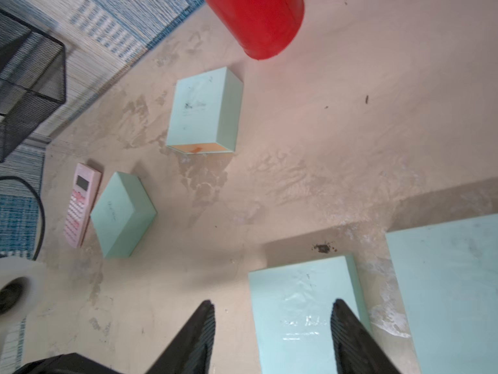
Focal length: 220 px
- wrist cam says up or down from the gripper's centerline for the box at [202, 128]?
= up
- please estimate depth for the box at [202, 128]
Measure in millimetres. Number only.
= 273
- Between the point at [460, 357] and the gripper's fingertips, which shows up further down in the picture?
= the point at [460, 357]
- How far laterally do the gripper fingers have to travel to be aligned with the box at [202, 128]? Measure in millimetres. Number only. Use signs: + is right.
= -87
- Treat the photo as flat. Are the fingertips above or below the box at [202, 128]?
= below
